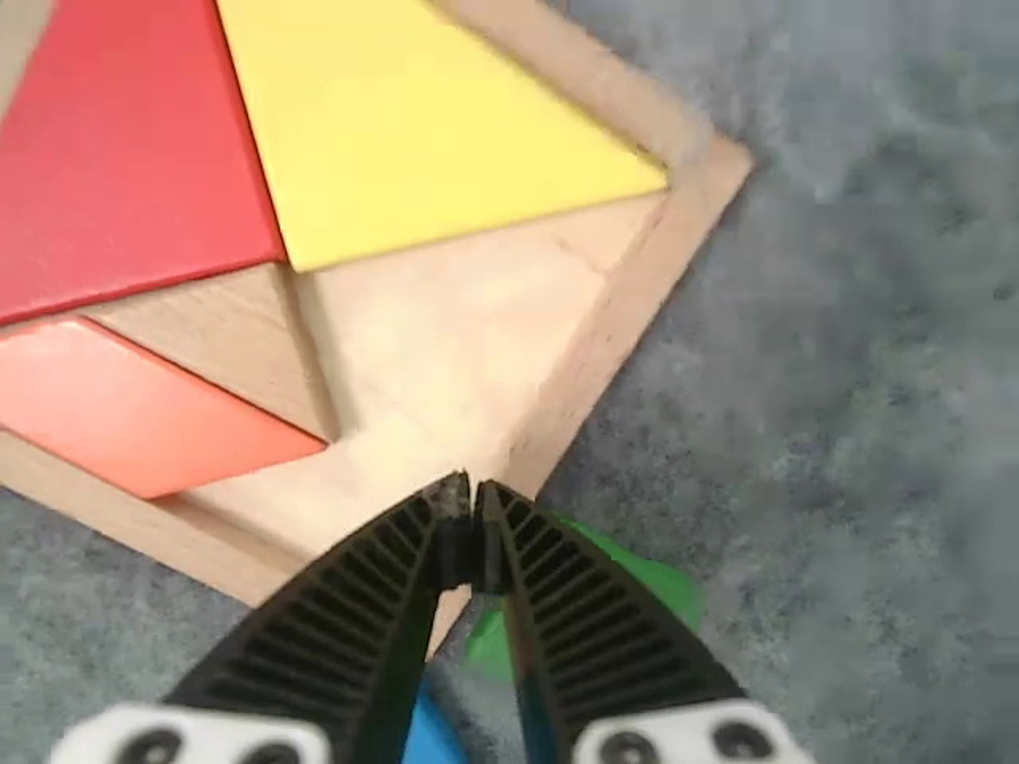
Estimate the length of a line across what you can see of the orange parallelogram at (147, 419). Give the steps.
Actual size ≈ 2.6 cm
Edge pixels: (115, 484), (174, 366)
Size in the image = sqrt((174 - 115)^2 + (484 - 366)^2) = 132 px
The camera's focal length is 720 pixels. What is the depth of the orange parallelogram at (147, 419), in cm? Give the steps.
Distance from the camera = focal length * actual size / size in the image = 720 * 2.6 / 132 = 14.2 cm
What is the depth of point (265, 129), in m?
0.124
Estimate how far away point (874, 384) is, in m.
0.151
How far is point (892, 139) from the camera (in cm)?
14.1
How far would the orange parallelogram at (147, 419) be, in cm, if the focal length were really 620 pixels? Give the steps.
Distance from the camera = focal length * actual size / size in the image = 620 * 2.6 / 132 = 12.2 cm
